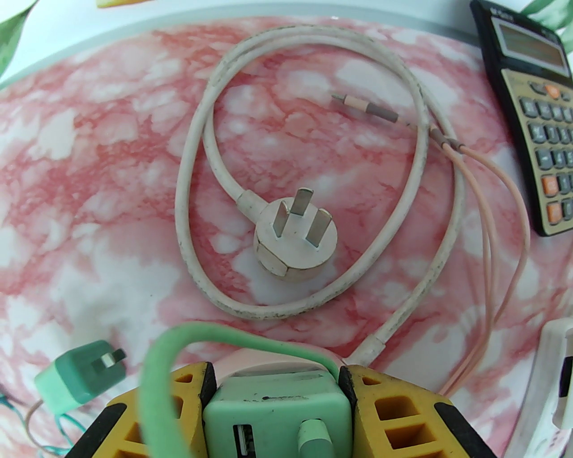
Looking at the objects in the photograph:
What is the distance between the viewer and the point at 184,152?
0.518ft

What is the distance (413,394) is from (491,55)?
22.2 centimetres

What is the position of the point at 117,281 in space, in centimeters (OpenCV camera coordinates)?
(-9.0, 2.9, 15.0)

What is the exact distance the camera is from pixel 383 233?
0.494 feet

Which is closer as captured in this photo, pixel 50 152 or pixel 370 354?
pixel 370 354

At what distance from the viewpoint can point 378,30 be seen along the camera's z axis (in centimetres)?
17.0

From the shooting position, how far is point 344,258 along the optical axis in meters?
0.150

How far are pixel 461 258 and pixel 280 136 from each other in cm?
12.3

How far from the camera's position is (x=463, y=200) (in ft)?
0.501

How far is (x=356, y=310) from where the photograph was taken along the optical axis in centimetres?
14.6

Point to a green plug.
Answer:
(268,407)

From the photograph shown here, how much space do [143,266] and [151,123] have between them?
0.277ft

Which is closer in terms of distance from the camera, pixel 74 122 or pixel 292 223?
pixel 292 223

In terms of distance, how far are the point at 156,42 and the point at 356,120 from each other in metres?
0.152

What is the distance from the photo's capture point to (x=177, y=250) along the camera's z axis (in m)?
0.152

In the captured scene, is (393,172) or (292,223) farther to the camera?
(393,172)

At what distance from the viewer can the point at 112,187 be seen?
15.7cm

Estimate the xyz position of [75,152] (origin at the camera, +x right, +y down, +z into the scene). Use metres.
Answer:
(-0.135, -0.052, 0.161)
